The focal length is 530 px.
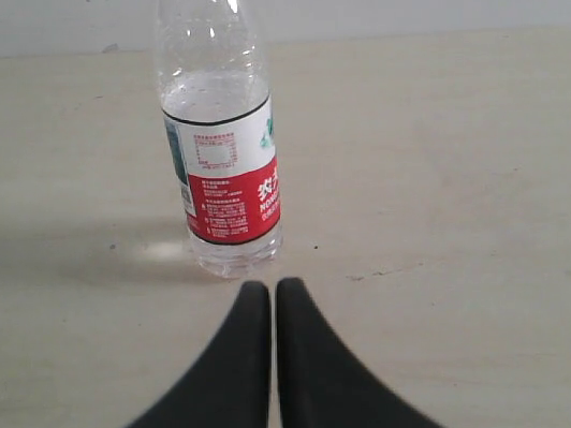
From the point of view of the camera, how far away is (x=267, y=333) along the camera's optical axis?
96 mm

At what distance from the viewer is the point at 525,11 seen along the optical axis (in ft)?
2.03

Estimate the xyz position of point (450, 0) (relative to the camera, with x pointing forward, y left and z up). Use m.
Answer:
(0.613, -0.193, 0.251)

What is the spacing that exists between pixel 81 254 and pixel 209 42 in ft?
0.66

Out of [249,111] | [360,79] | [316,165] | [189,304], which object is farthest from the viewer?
[360,79]

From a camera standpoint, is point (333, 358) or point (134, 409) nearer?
point (333, 358)

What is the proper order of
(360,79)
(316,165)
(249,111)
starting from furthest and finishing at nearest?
1. (360,79)
2. (316,165)
3. (249,111)

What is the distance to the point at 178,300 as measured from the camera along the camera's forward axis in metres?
0.34

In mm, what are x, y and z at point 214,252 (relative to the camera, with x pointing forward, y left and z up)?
(336, 45, -24)

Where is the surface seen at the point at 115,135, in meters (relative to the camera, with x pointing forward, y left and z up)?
(0.507, 0.165, 0.076)

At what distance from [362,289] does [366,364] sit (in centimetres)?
5.4

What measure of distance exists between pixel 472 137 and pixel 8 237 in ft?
1.27

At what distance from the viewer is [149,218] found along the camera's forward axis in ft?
1.34

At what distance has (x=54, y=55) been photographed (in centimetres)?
67.6

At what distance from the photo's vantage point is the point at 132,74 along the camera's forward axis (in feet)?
2.02

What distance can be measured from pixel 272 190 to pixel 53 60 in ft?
1.58

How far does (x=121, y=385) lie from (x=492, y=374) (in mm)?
200

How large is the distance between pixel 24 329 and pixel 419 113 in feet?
1.24

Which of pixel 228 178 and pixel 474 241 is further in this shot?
pixel 474 241

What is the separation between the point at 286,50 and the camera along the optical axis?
25.17 inches

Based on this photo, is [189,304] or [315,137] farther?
[315,137]

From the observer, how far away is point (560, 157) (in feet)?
1.43

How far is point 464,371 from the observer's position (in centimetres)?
29.5
